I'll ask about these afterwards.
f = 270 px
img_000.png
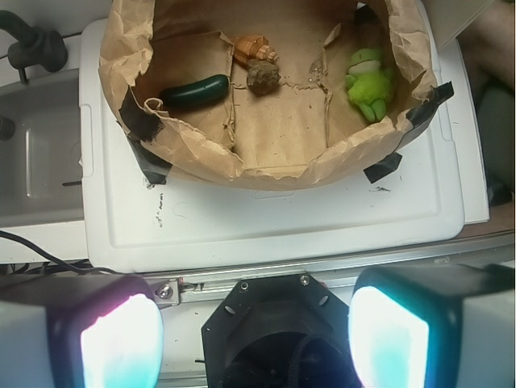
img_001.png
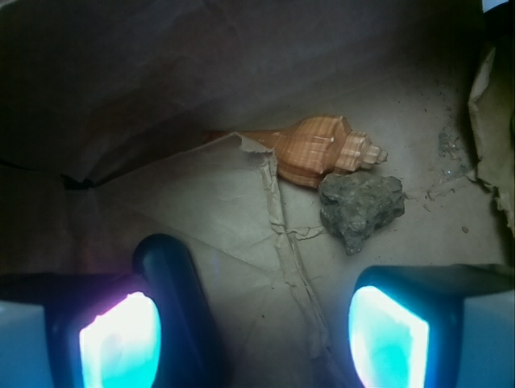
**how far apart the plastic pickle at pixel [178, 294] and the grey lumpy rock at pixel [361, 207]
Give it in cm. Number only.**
8.6

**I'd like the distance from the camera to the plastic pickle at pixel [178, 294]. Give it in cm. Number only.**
11.7

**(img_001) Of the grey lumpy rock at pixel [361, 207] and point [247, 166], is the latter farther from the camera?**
Yep.

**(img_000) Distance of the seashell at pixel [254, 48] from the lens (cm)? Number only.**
26.7

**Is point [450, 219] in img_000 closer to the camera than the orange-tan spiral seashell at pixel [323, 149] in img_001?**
Nope.

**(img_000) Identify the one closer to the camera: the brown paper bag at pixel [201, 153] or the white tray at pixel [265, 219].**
brown paper bag

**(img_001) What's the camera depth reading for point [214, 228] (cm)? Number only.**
13.2

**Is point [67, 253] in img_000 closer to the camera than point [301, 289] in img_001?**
Nope.

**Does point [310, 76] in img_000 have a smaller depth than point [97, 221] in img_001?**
Nope.

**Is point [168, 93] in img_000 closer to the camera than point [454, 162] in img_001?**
Nope.

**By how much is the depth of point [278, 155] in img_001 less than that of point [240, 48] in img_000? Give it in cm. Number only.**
15.0

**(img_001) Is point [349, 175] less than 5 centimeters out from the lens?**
Nope.

